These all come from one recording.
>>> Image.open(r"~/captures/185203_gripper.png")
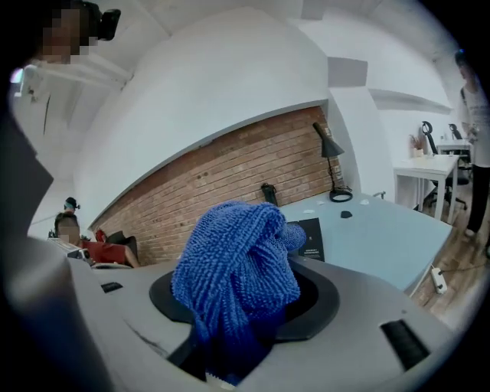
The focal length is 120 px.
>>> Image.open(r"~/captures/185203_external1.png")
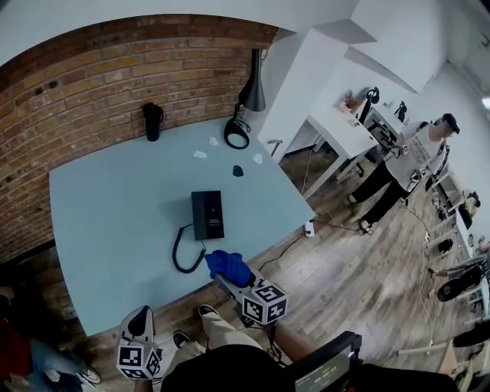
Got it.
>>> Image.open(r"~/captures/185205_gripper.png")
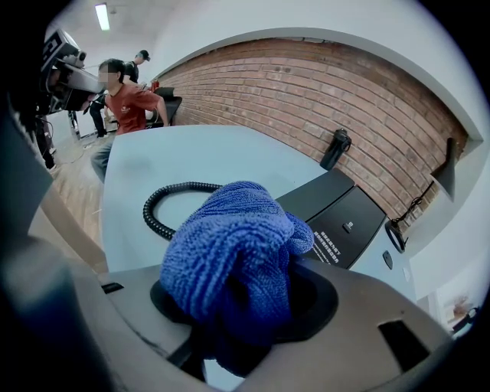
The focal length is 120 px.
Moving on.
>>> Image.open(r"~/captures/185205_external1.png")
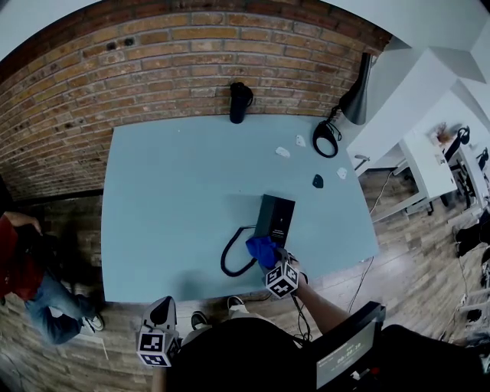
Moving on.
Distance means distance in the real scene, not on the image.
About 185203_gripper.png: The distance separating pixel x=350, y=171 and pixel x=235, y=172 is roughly 87.6 centimeters.
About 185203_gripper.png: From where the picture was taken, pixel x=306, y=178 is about 82.6 centimeters away.
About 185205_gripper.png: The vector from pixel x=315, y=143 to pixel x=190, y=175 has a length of 64.7 centimeters.
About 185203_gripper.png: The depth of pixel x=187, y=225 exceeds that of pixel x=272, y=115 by 33.2 centimeters.
